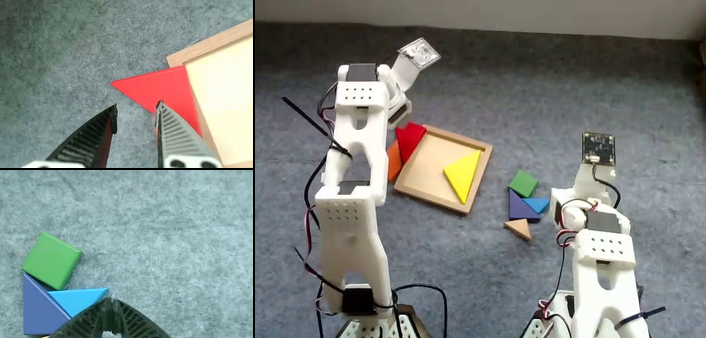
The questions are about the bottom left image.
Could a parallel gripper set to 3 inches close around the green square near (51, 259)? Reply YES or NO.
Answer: YES
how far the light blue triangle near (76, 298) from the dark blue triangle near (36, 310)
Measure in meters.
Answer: 0.032 meters
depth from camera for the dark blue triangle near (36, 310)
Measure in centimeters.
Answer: 15.7 centimeters
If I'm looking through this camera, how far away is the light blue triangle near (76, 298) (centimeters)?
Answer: 15.5 centimeters
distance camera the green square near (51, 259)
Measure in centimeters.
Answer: 16.1 centimeters
